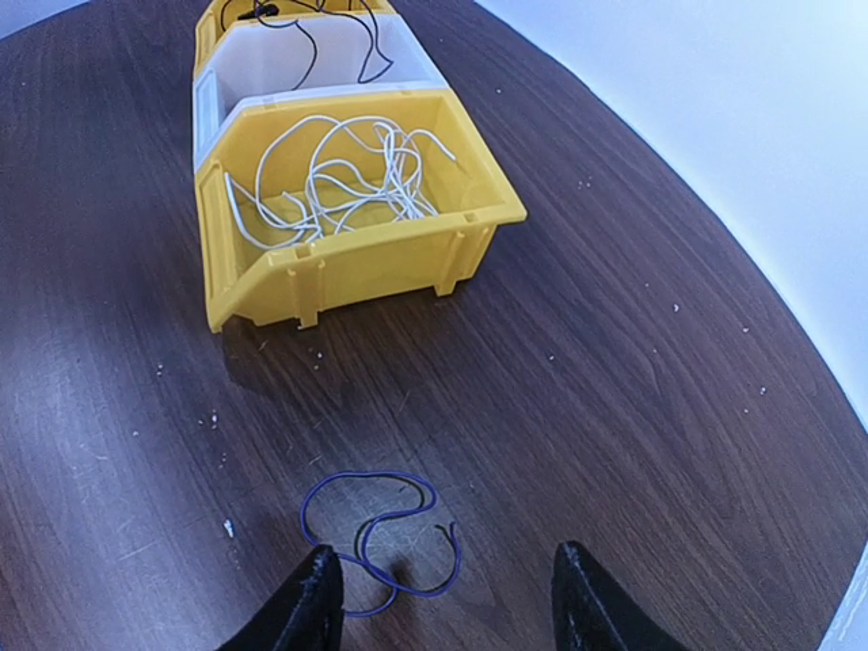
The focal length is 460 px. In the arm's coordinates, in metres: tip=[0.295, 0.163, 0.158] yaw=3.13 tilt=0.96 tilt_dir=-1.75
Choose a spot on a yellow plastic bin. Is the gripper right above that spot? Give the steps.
Yellow plastic bin: pixel (387, 257)
Where the gripper would land: (382, 566)
Offset right in the picture ≈ -0.011 m
Offset up in the picture ≈ 0.150 m
Picture right, in the arm's axes = (cos(yaw), sin(yaw)) = (cos(3.13), sin(3.13)) = (-1.000, 0.012)
Picture up, in the arm's axes = (-sin(yaw), cos(yaw)) = (-0.012, -1.000)
Move = offset right · picture right + offset up · picture up = -0.011 · (-1.000, 0.012) + 0.150 · (-0.012, -1.000) = (0.009, -0.150) m
Goal = tip + move = (0.295, 0.163) + (0.009, -0.150) = (0.304, 0.013) m
Distance to move = √(0.009² + (-0.150)²) = 0.150 m
Lined up (within 0.02 m)? 0.150 ≥ 0.02, so no
